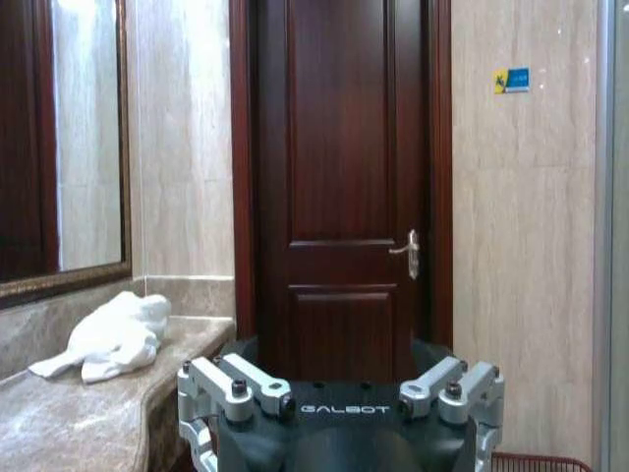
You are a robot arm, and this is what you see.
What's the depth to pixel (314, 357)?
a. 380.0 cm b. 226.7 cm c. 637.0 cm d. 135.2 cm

d

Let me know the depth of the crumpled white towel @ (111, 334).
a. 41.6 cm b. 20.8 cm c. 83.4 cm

c

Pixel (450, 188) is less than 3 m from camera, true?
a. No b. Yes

b

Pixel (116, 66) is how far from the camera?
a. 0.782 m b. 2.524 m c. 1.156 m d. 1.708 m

c

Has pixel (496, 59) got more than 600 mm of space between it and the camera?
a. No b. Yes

b

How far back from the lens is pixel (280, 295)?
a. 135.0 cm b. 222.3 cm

a

